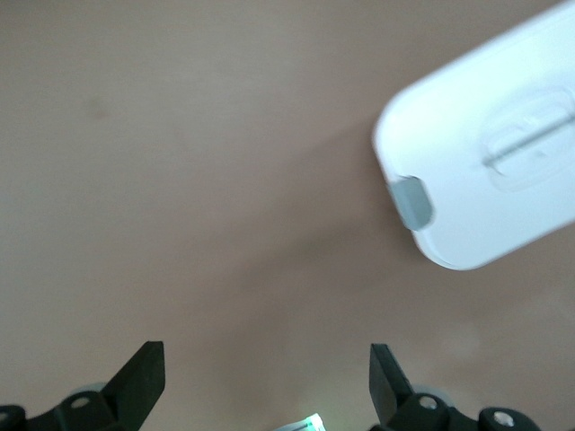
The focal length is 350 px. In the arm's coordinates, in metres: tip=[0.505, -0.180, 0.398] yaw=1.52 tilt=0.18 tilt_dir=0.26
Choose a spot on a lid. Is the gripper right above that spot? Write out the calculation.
Lid: at (473, 143)
Going straight down, the gripper lands at: (268, 193)
Offset right in the image ~ 0.241 m
Offset up in the image ~ 0.079 m
Image right, in the arm's axes = (cos(yaw), sin(yaw)) = (cos(1.52), sin(1.52)) = (0.051, 0.999)
Image up, in the arm's axes = (-sin(yaw), cos(yaw)) = (-0.999, 0.051)
Move = offset right * image right + offset up * image up = 0.241 * (0.051, 0.999) + 0.079 * (-0.999, 0.051) = (-0.067, 0.245) m
Goal = tip + move = (0.505, -0.180) + (-0.067, 0.245) = (0.438, 0.065) m
Length of the move = sqrt((-0.067)**2 + 0.245**2) = 0.254 m
Lined up (within 0.02 m)? 0.254 >= 0.02, so no
